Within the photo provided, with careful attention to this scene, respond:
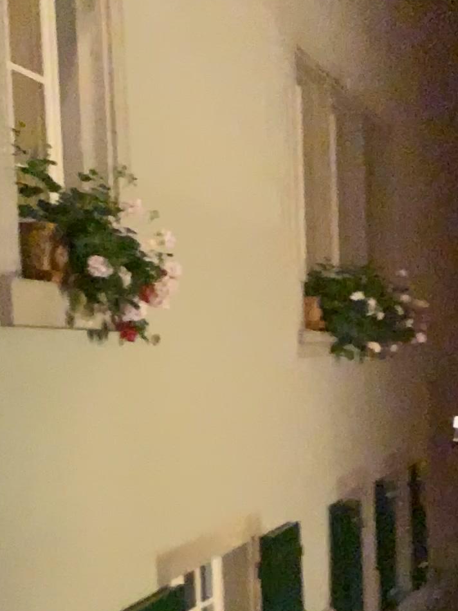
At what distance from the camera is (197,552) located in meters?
4.38

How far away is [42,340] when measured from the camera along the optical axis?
316cm

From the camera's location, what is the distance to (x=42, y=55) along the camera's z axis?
3386 millimetres

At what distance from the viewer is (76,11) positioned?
12.0 ft

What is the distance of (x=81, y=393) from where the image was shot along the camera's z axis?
3.39 m

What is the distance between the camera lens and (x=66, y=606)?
10.6 ft

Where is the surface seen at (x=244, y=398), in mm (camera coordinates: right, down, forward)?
(76, 444, 4905)

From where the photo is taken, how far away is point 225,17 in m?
4.94

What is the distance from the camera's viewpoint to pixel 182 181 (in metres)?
4.38

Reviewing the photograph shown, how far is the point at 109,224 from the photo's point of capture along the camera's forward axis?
10.7 feet
